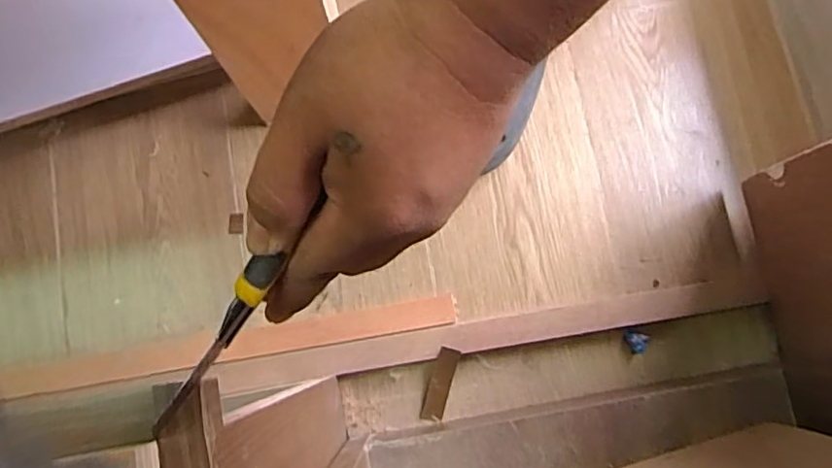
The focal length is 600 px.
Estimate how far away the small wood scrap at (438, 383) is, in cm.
63.4
